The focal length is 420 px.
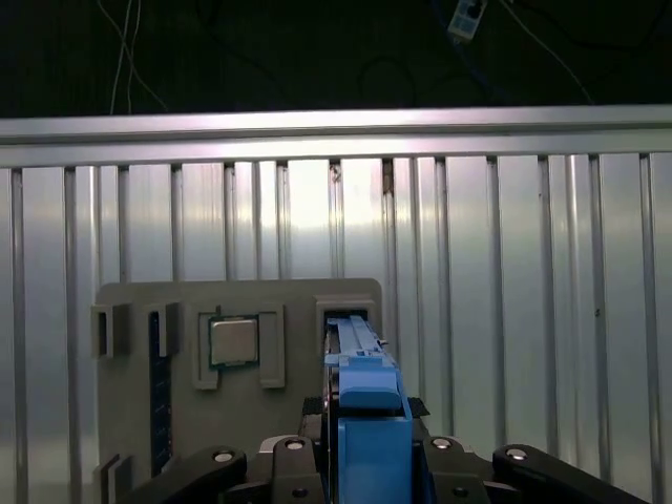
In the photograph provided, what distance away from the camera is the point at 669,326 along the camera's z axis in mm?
319

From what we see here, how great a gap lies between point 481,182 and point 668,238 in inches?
6.06

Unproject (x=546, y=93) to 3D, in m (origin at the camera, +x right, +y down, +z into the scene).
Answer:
(0.598, -0.457, 1.159)

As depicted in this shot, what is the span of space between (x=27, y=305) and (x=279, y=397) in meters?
0.202

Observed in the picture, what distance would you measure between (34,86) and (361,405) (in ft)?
4.624

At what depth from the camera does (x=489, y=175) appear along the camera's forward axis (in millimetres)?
322

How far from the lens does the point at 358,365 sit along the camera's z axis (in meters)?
0.140

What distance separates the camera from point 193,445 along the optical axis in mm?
301

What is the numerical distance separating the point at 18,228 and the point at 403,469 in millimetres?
335

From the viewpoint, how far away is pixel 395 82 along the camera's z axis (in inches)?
45.05

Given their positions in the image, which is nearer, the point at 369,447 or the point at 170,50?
the point at 369,447

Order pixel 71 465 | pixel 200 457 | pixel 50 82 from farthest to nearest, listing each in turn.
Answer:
pixel 50 82 > pixel 71 465 > pixel 200 457

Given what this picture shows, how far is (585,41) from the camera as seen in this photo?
1165 millimetres

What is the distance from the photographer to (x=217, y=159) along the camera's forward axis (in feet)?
1.031

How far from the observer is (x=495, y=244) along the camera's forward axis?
1.050 feet

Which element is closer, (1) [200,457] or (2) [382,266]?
(1) [200,457]

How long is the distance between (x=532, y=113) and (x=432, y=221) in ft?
0.373

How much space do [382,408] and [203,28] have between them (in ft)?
4.184

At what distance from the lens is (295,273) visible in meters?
0.313

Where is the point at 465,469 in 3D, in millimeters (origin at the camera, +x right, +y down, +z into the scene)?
(33, 53, 103)

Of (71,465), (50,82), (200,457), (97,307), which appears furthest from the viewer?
(50,82)

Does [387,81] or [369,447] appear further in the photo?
[387,81]

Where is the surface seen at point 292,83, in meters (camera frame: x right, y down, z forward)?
(-0.113, -0.475, 1.139)
